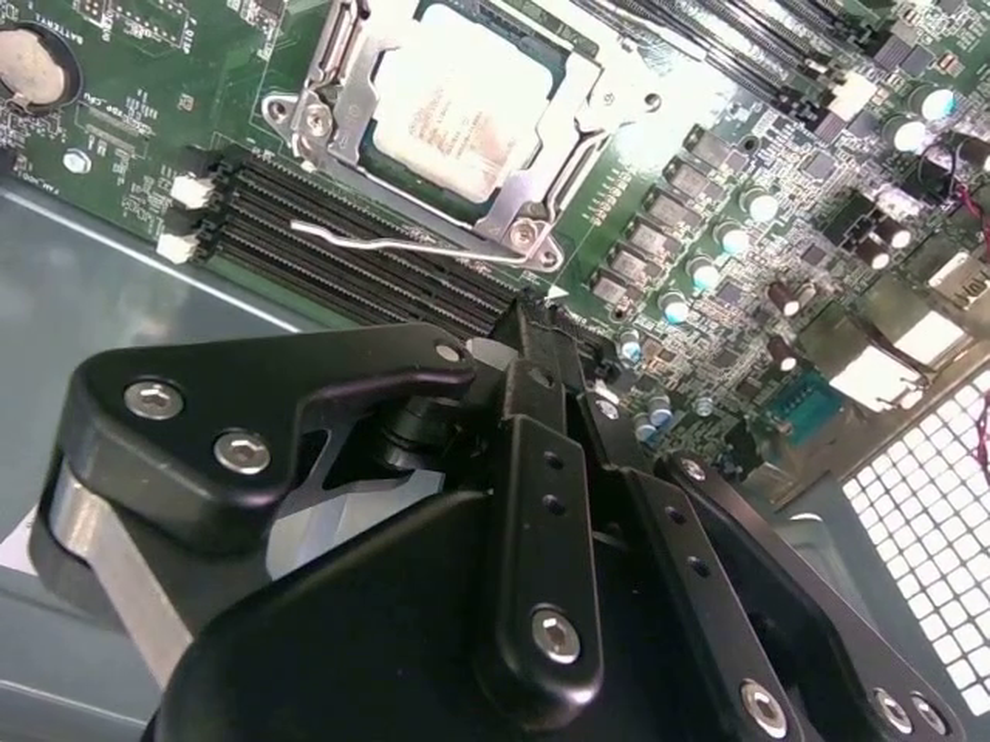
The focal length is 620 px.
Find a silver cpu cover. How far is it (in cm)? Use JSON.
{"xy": [410, 78], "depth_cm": 16.7}
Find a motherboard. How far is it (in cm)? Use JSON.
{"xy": [737, 184], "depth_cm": 18.6}
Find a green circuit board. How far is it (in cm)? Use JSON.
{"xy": [180, 73], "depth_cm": 17.7}
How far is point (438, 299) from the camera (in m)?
0.21
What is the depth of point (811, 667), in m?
0.09
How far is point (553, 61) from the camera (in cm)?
16.5
